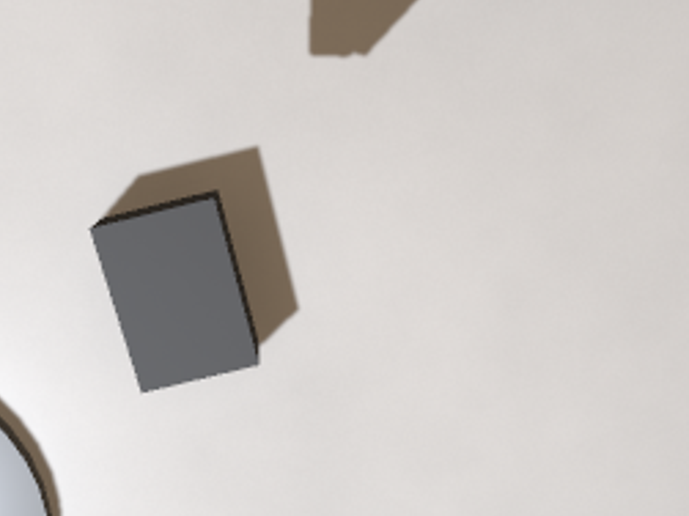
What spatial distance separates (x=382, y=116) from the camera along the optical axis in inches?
7.60

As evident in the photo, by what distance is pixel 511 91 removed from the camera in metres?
0.194

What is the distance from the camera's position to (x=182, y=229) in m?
0.181

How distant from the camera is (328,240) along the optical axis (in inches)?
7.78

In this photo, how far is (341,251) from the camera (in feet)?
0.651

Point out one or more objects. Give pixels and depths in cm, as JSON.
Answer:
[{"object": "block", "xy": [177, 292], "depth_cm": 18.4}]

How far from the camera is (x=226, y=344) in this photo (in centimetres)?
18.7
